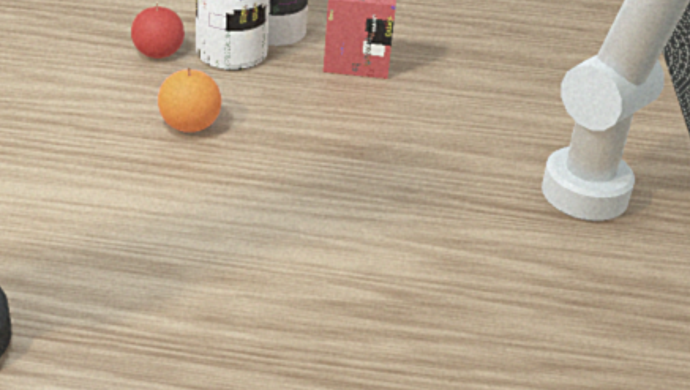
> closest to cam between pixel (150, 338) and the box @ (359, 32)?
Pixel (150, 338)
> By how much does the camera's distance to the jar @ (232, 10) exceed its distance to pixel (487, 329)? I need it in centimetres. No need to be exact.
24 centimeters
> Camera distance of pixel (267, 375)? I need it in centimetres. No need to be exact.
83 centimeters
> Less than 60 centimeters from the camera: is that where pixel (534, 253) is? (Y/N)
N
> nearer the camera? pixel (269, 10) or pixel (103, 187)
Pixel (103, 187)
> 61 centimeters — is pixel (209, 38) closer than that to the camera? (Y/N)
N
